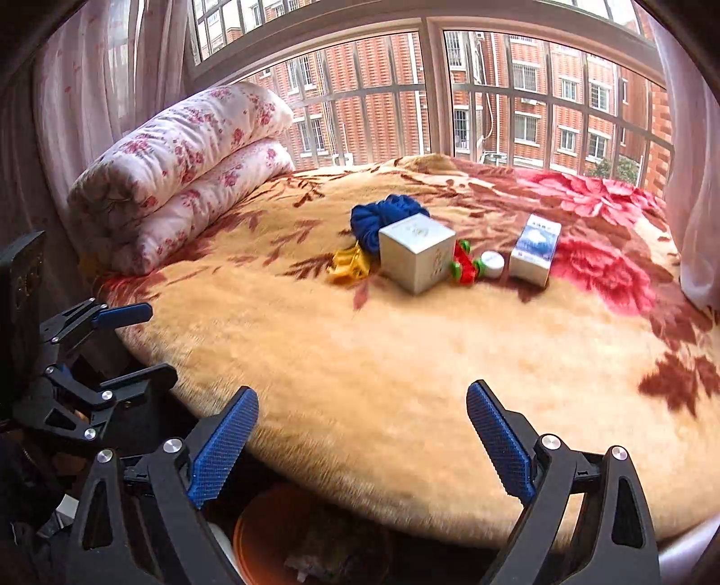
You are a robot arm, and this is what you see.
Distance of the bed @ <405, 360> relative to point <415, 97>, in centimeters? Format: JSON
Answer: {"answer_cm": 76.6}
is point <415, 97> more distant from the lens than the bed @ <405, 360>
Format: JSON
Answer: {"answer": true}
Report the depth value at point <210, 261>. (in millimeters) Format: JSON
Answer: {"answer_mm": 414}
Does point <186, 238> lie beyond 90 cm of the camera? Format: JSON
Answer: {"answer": false}
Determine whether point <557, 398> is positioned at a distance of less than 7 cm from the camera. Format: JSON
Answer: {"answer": false}
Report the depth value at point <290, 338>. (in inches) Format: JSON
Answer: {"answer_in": 9.6}
